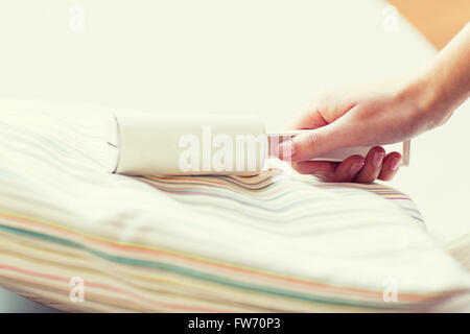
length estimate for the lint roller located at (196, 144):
215 millimetres
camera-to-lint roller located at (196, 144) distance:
508 millimetres
